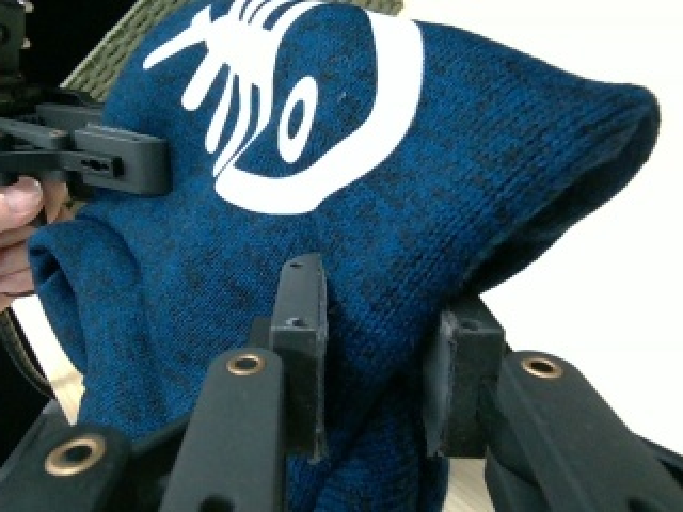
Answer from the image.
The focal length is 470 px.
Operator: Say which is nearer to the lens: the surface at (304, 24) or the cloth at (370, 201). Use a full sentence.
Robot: Of the surface at (304, 24) and the cloth at (370, 201), the camera is closer to the cloth at (370, 201).
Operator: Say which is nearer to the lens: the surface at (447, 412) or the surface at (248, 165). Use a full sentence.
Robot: Of the surface at (447, 412) and the surface at (248, 165), the camera is closer to the surface at (447, 412).
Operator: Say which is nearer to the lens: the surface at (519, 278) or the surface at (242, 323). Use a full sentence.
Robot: Of the surface at (519, 278) and the surface at (242, 323), the camera is closer to the surface at (242, 323).
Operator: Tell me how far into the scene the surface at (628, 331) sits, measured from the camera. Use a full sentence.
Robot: Seen from the camera, the surface at (628, 331) lies at a depth of 20.6 centimetres.
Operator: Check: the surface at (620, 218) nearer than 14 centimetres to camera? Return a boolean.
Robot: false
